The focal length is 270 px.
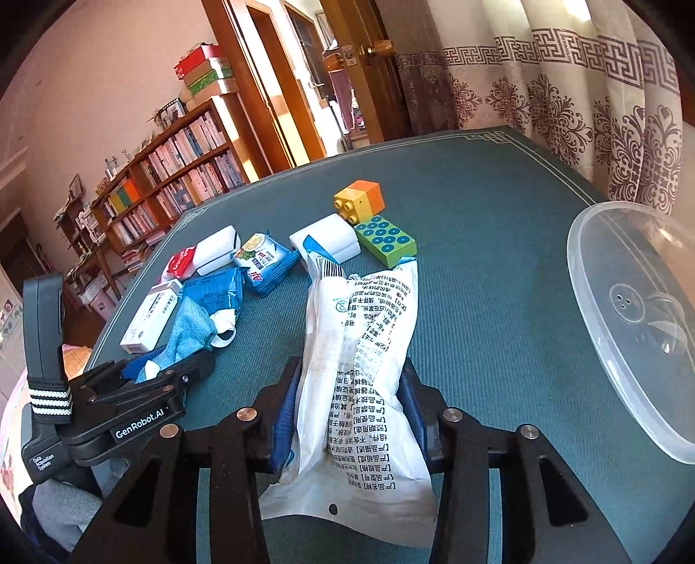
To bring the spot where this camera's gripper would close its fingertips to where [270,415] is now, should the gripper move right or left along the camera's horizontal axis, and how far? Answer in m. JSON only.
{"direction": "left", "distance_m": 0.026}

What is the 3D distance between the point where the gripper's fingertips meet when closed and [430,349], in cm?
5.7

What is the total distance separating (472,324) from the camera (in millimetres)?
158

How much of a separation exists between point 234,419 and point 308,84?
120.94 inches

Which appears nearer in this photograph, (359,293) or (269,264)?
(359,293)

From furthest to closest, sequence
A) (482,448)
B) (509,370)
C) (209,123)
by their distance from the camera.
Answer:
1. (209,123)
2. (509,370)
3. (482,448)

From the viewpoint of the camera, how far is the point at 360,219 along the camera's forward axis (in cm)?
26.9

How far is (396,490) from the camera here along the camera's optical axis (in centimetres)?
6.5

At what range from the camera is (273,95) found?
1.14 m

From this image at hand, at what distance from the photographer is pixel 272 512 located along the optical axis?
6.4 cm

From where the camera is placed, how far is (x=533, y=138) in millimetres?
330

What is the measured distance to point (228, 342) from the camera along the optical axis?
0.651 feet

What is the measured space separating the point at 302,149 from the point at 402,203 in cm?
148.8

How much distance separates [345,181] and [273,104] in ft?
4.01

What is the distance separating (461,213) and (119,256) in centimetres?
260.3

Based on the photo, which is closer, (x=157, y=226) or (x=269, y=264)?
(x=269, y=264)

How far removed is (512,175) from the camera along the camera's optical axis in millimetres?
265

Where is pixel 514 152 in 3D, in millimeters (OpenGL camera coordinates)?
(254, 214, -305)

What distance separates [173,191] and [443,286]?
1.75 meters

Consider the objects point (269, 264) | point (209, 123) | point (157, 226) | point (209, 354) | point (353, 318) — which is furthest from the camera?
point (157, 226)

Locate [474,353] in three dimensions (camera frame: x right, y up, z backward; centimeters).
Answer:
(7.6, -3.6, -14.5)

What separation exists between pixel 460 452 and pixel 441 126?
92.7cm

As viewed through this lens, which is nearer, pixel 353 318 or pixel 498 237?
pixel 353 318

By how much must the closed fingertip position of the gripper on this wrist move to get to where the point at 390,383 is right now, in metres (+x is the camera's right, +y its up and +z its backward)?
(0.015, 0.003, 0.035)

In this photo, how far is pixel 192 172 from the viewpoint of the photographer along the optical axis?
1.25m

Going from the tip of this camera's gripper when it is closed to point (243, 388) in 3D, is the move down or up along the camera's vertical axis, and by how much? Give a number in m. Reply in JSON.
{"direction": "down", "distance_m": 0.033}

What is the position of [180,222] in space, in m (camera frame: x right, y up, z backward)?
(-0.401, 0.172, -0.538)
